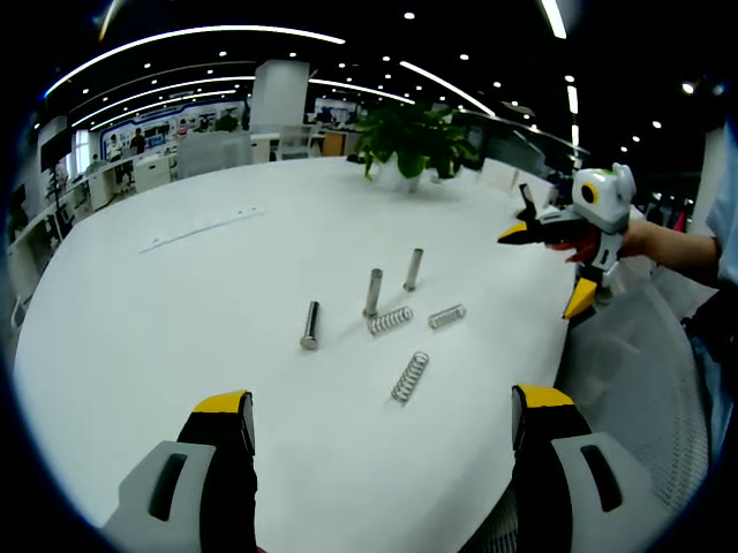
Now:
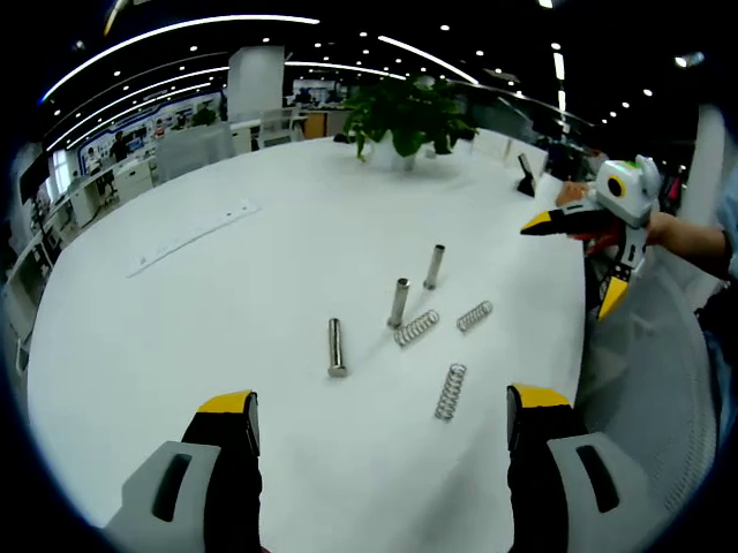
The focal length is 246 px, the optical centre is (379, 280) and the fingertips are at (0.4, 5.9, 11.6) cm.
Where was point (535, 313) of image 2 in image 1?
[510, 322]
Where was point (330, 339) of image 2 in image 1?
[308, 318]
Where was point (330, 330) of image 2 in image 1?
[309, 310]
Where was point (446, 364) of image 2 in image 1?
[411, 352]
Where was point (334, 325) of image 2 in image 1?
[314, 306]
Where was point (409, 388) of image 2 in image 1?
[374, 371]
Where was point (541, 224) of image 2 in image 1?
[517, 233]
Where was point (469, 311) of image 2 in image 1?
[442, 311]
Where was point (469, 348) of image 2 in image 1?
[438, 344]
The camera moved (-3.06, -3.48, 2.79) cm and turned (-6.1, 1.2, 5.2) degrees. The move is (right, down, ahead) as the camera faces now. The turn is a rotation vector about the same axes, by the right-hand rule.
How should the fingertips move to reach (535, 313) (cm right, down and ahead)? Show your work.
Same point in image 1: (510, 322)
Lens distortion: too large to triangulate
Depth ≈ 28.0 cm
Right of the camera ≈ 21.0 cm
Down from the camera ≈ 4.5 cm
From the fingertips = (right, down, depth) − fingertips = (21.0, 4.5, 28.0) − (0.4, 5.9, 11.6) = (20.6, -1.4, 16.4) cm
Between the fingers? no
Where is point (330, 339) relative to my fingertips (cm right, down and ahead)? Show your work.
Same point in image 1: (308, 318)
Lens distortion: small
Without the rotation = (308, 318) rotated by (6.1, -1.2, -5.2) degrees = (306, 298)
Disparity in y = 298 − 339 = -41 px
Pixels from centre = 298 − 280 = 18 px
Depth = (focal length × move down − pixels from centre × move ahead) / disparity = (246 × (-3.48) − 18 × 2.79) / (-41) = (-856.08 − 50.22) / (-41) = -906.3 / (-41) = 22.1 cm
Right of the camera ≈ -4.6 cm
Down from the camera ≈ 5.5 cm
From the fingertips = (right, down, depth) − fingertips = (-4.6, 5.5, 22.1) − (0.4, 5.9, 11.6) = (-5.0, -0.4, 10.5) cm
Between the fingers? no
